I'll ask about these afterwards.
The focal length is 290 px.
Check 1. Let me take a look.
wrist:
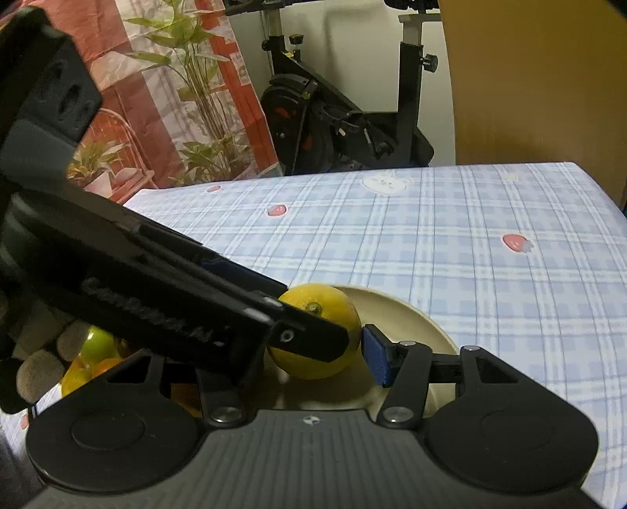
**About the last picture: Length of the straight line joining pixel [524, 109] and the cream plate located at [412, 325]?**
~0.369 meters

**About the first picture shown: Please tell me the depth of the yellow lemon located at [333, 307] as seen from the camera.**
~0.134 meters

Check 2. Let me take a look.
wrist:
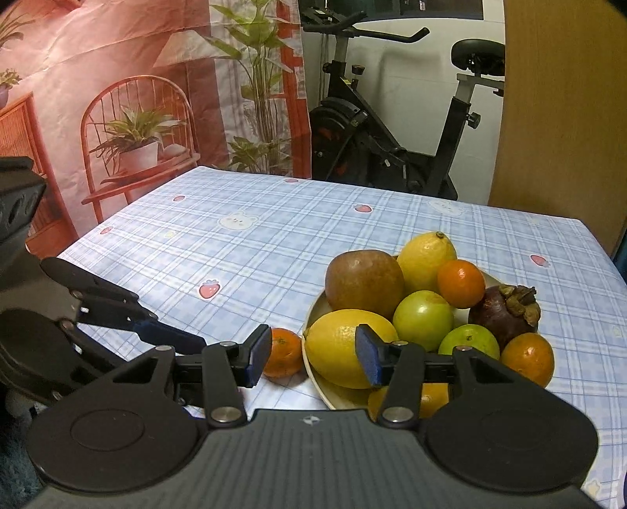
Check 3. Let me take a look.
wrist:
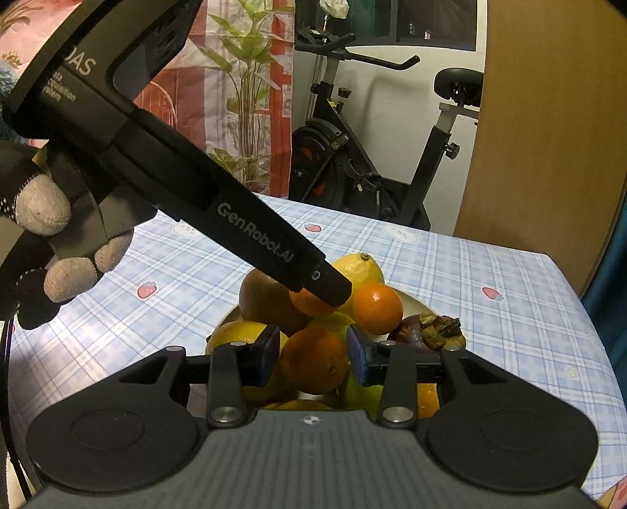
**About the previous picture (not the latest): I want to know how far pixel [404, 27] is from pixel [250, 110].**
~0.779 meters

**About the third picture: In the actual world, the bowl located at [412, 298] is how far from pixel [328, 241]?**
~0.161 meters

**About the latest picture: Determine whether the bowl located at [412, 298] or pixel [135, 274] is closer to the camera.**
The bowl located at [412, 298]

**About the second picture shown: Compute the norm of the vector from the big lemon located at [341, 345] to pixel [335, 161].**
~1.194 meters

